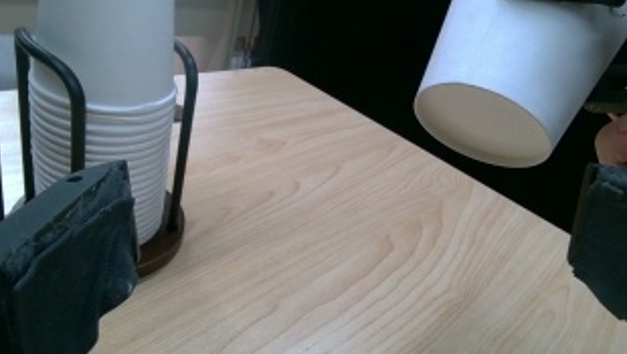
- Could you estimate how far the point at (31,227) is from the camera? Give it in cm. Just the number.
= 6.3
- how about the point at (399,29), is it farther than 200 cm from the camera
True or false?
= false
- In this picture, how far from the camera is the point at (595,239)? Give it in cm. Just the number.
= 8.3
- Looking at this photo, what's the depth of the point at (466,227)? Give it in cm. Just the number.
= 42.6
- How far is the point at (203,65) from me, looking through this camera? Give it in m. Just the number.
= 1.932
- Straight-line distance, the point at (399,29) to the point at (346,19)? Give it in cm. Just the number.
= 21.5
